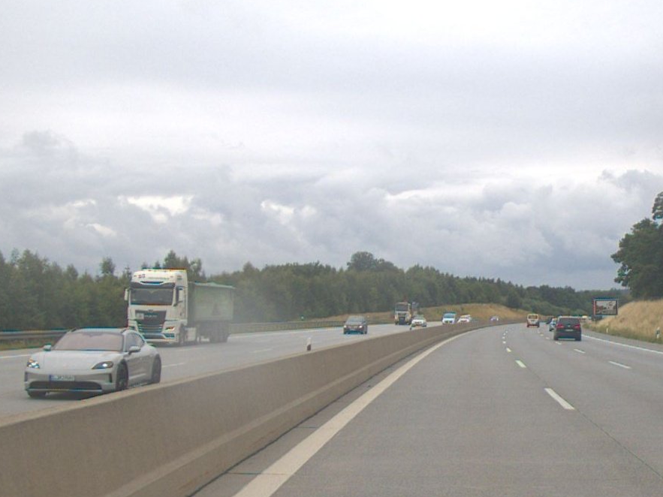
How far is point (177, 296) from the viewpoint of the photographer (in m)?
64.8

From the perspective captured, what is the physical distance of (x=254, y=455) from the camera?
1332 cm

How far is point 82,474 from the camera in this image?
777cm

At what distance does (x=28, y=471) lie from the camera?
690cm

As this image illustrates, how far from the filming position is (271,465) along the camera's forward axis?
12.3m

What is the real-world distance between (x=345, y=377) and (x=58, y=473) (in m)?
16.7

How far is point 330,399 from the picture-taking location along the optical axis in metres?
20.7

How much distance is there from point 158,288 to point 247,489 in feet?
179

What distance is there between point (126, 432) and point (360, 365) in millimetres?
18866

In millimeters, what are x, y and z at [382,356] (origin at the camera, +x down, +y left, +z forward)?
(2948, -1443, 34484)

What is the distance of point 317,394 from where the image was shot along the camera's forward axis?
19.4 metres

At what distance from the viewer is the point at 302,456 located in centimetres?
1323

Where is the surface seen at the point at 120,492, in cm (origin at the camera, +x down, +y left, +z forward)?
(159, 143, 848)

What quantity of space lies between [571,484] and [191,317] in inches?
2195

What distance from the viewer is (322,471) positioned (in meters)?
12.0

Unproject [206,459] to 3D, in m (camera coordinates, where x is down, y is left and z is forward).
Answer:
(1.81, 1.11, 11.04)
